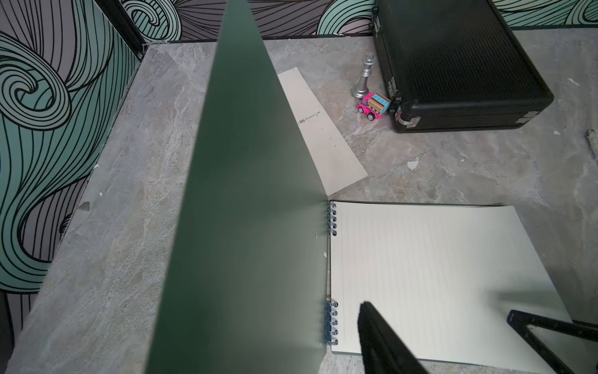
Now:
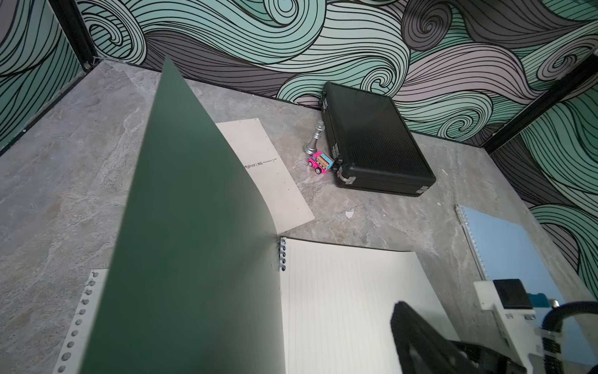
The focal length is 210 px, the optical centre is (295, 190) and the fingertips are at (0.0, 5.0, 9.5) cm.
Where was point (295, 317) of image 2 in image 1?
[348, 284]
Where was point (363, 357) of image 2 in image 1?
[430, 326]
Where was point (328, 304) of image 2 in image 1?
[387, 270]
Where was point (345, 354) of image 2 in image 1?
[409, 322]
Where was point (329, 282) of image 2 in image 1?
[388, 246]
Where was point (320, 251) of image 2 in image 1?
[377, 212]
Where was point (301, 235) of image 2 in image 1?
[352, 195]
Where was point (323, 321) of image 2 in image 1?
[382, 287]
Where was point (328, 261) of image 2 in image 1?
[386, 224]
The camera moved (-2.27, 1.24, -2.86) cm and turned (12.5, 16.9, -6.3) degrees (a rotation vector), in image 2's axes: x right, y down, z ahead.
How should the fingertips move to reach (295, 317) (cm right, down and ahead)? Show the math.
Match in image 1: (348, 284)
Lens distortion: small, but non-square pixels can throw off triangulation
Depth by eye ≈ 28.5 cm
Right of the camera ≈ 0.1 cm
Down from the camera ≈ 16.0 cm
Offset = (right, down, depth) - fingertips = (0.1, 16.0, 28.5) - (0.0, 5.0, 9.5) = (0.1, 11.0, 19.0) cm
Between the fingers? no
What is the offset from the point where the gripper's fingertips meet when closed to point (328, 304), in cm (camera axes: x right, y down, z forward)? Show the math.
Match in image 1: (387, 270)
Lens distortion: small, but non-square pixels can throw off triangulation
Depth by eye ≈ 30.4 cm
Right of the camera ≈ 4.8 cm
Down from the camera ≈ 15.4 cm
Offset = (right, down, depth) - fingertips = (4.8, 15.4, 30.4) - (0.0, 5.0, 9.5) = (4.8, 10.4, 20.9) cm
Between the fingers? no
